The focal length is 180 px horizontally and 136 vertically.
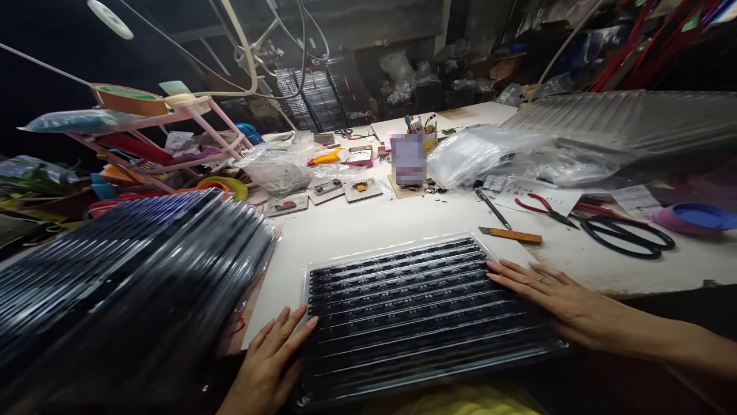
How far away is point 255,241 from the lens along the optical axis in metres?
0.378

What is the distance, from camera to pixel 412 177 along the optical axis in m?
0.477

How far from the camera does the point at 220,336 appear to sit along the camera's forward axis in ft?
0.918

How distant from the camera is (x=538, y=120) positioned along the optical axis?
17.11 inches

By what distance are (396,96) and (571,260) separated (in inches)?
100.09

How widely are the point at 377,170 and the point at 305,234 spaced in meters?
0.361

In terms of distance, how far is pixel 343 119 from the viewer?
2.358m

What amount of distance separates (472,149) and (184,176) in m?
0.972

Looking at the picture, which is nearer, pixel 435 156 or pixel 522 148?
pixel 522 148

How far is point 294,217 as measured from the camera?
495mm

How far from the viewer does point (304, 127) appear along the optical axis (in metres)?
2.524

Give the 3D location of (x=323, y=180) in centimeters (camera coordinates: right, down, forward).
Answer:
(-17.9, -11.8, 61.3)

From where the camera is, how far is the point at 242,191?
0.585 m

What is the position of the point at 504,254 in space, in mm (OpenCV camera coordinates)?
(225, 113, 315)

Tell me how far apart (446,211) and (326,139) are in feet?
2.592

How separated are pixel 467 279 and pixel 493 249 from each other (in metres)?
0.094

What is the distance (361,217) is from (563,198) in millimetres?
454

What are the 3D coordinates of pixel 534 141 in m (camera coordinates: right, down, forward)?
(0.379, -0.205, 0.428)

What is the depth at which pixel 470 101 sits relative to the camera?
7.852ft
